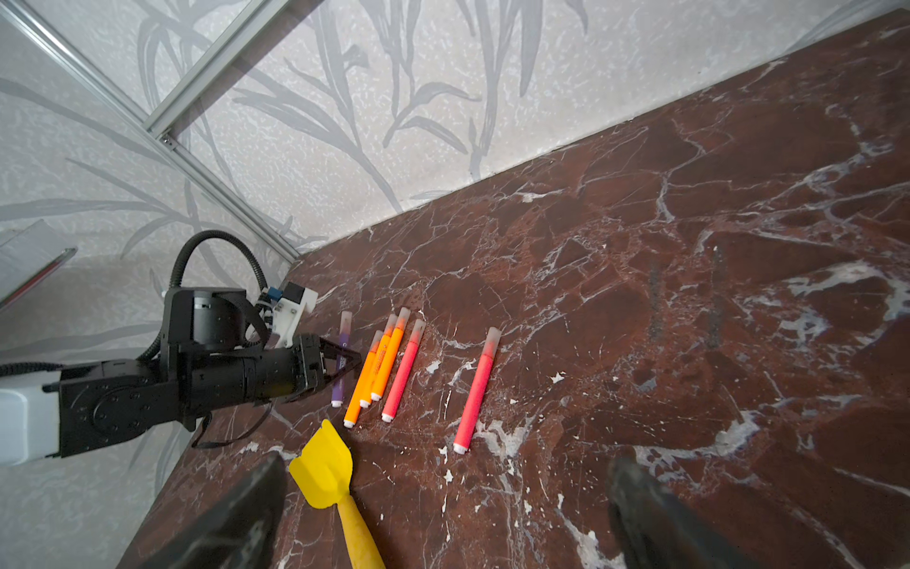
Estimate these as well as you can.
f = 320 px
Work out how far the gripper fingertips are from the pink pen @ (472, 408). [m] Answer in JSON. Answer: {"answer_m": 0.255}
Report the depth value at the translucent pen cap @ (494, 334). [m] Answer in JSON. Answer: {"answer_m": 0.380}
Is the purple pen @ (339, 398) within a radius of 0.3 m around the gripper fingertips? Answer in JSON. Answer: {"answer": false}
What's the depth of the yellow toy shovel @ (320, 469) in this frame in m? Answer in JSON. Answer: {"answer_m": 0.396}
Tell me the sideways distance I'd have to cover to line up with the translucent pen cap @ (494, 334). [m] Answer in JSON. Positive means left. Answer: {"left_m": -0.065}
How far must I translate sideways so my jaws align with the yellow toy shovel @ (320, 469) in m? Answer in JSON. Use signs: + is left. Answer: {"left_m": 0.148}
